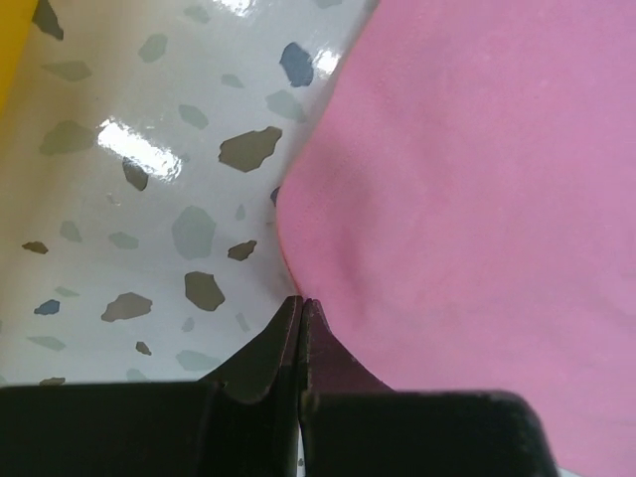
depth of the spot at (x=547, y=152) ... 7.0 in
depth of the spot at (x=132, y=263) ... 6.5 in
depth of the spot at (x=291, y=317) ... 4.6 in
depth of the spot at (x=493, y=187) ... 7.0 in
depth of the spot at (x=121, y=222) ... 6.2 in
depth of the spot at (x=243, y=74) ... 5.7 in
